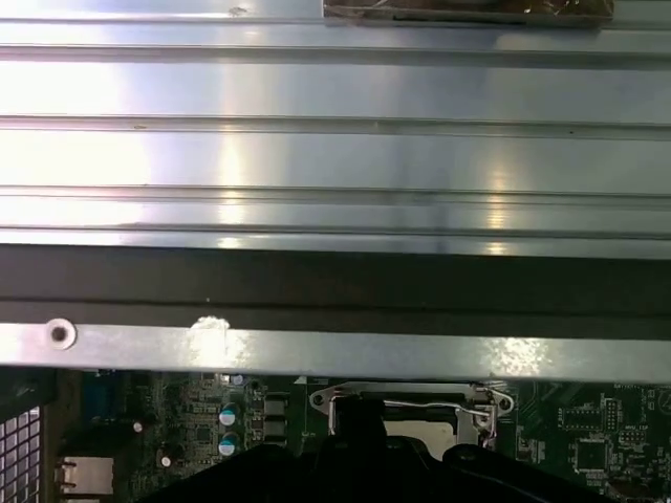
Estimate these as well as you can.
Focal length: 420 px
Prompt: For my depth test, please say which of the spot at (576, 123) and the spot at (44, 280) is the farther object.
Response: the spot at (576, 123)

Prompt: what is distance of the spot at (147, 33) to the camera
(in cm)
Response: Maybe 23.1 cm.

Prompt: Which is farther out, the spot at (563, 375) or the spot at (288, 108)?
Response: Farther: the spot at (288, 108)

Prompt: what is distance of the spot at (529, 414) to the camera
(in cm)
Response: That's 21.2 cm.

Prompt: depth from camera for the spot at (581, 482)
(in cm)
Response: Estimated at 21.2 cm.

